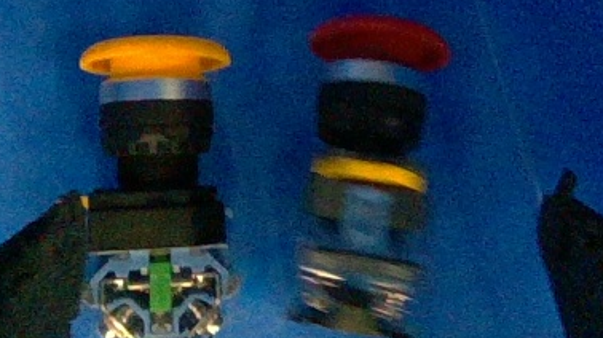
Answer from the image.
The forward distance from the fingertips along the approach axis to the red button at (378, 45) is 3.1in.
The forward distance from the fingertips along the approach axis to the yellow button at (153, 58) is 2.7in.
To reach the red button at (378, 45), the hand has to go right.
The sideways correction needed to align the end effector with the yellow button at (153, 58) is 1.4in left.
